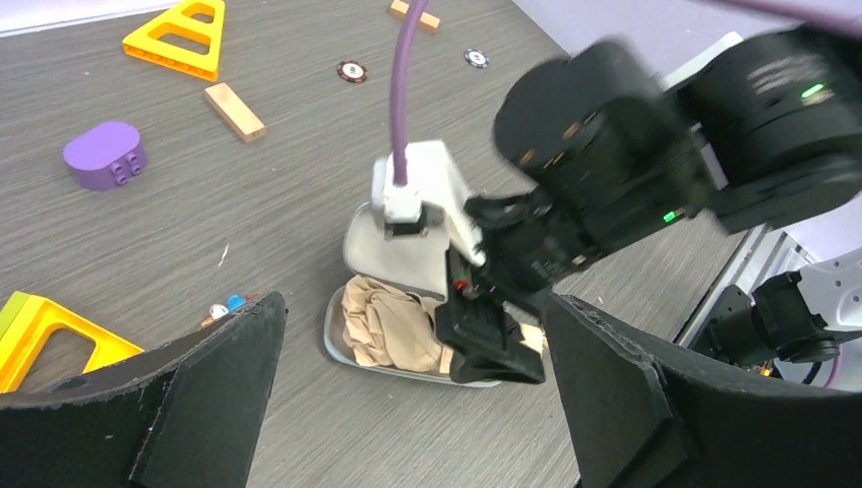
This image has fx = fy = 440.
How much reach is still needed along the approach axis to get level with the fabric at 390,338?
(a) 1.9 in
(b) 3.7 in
(b)

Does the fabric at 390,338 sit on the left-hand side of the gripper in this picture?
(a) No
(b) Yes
(b)

